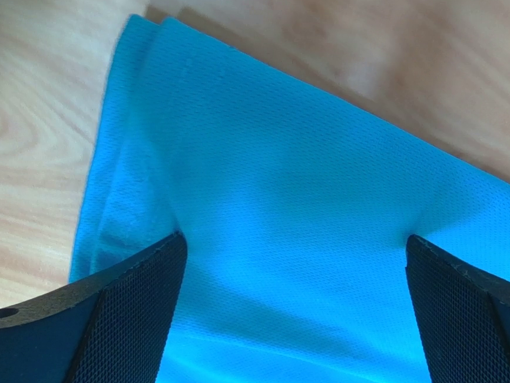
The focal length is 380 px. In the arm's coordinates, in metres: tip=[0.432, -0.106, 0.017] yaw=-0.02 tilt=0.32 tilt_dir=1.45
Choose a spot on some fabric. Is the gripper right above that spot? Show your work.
Fabric: at (240, 160)
Where the gripper would land: (294, 240)
Offset right in the image ≈ -0.019 m
Offset up in the image ≈ 0.035 m
Image right, in the arm's axes = (cos(yaw), sin(yaw)) = (cos(-0.02), sin(-0.02)) = (1.000, -0.020)
Image up, in the arm's axes = (-sin(yaw), cos(yaw)) = (0.020, 1.000)
Move = offset right × image right + offset up × image up = -0.019 × (1.000, -0.020) + 0.035 × (0.020, 1.000) = (-0.018, 0.035) m
Goal = tip + move = (0.432, -0.106) + (-0.018, 0.035) = (0.414, -0.071) m
Distance to move = √((-0.018)² + 0.035²) = 0.039 m
Lined up (within 0.02 m)? 0.039 ≥ 0.02, so no
